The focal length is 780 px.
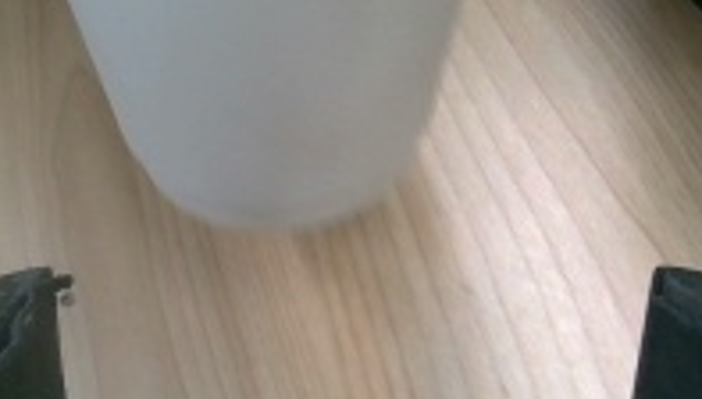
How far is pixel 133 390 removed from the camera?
0.588 ft

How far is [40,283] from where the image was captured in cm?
8.7

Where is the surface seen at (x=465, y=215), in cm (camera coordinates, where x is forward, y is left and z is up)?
(19.3, -2.7, -0.4)

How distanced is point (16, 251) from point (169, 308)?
4.8 centimetres

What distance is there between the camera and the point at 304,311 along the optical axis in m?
0.18

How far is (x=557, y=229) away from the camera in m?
0.19

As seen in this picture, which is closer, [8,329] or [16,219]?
[8,329]

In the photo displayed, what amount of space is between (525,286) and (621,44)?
0.239 feet

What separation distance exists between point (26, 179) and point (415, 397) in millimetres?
122

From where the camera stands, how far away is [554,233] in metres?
0.19

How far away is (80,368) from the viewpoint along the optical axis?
0.600 feet

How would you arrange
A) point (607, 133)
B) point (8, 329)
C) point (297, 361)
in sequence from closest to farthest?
point (8, 329) < point (297, 361) < point (607, 133)

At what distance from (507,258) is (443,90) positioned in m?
0.05

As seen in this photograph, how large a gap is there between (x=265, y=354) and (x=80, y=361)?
0.154 ft

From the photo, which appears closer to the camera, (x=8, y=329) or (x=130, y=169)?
(x=8, y=329)

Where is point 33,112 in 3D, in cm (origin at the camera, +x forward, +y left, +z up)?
(22.1, 9.2, 2.5)

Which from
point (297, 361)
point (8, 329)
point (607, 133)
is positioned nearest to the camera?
point (8, 329)

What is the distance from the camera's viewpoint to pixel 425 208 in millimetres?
194

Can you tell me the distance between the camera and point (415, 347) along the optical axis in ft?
0.58

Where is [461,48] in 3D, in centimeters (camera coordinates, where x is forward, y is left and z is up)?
(21.6, -2.9, 4.0)

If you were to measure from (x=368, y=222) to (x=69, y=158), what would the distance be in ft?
0.28

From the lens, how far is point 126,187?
0.21 metres
